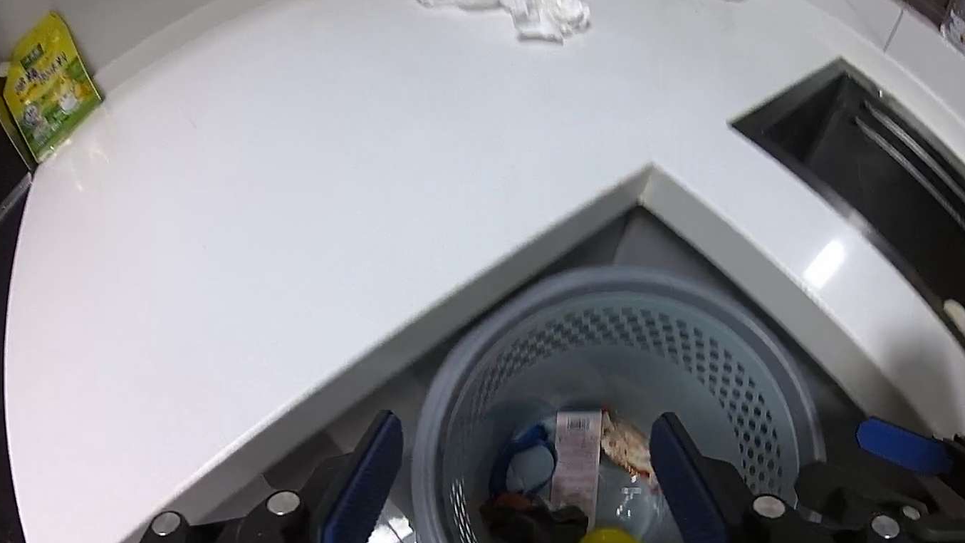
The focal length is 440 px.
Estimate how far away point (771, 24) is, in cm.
46.7
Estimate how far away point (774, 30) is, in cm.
45.1
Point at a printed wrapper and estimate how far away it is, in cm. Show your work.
Pixel: (575, 455)
Endpoints: (556, 466), (599, 469)
Size in pixels = √((599 - 556)² + (469 - 466)²) = 43 px
True size ≈ 4.7 cm
Distance = focal length × true size / size in pixels = 440 × 4.7 / 43 = 48.1 cm
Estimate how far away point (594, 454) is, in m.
0.450
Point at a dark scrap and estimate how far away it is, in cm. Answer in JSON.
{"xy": [538, 530], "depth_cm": 33.4}
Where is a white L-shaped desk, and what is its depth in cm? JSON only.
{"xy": [314, 170], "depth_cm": 23.6}
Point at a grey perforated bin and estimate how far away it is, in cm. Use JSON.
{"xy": [620, 298], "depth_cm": 30.0}
